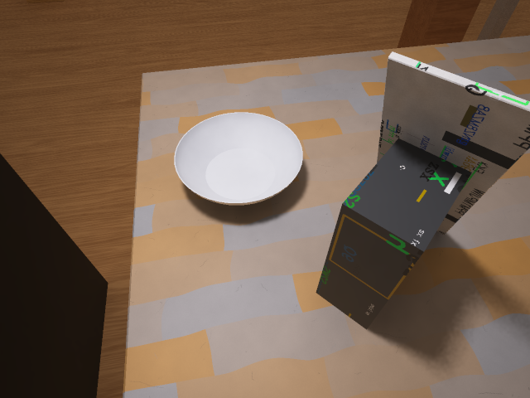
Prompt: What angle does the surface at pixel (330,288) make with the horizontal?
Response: Approximately 90°.

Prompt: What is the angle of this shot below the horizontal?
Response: Approximately 52°.

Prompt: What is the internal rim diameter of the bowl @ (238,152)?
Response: Approximately 5 inches.

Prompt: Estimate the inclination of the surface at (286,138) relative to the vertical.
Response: Approximately 36°.

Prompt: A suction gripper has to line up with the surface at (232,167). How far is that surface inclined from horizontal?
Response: Approximately 0°.

